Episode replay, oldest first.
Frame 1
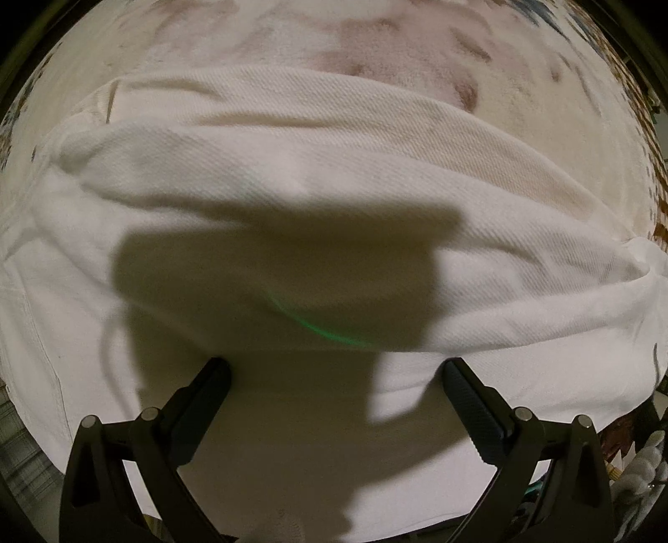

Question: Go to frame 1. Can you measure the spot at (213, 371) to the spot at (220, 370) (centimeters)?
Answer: 0.4

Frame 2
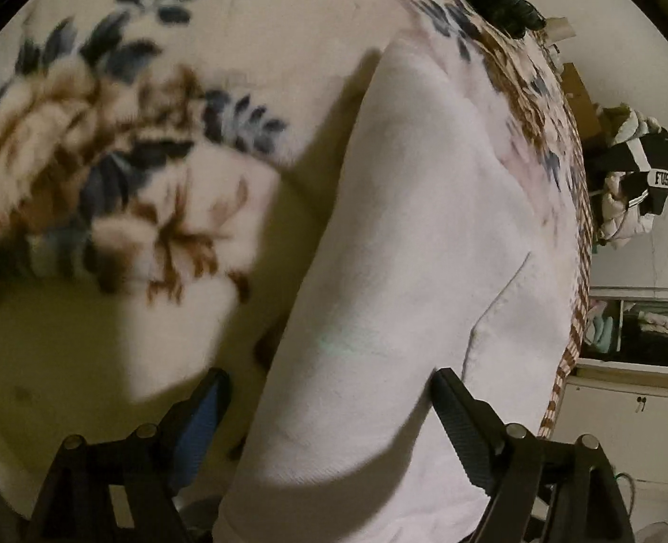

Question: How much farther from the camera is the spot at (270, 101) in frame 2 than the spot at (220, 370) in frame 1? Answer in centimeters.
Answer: 2.8

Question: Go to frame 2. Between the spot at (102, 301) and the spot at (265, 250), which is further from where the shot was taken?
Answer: spot at (265, 250)

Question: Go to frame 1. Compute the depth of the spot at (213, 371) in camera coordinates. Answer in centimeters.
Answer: 8.9

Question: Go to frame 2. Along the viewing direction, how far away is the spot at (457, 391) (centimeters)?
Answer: 9.9

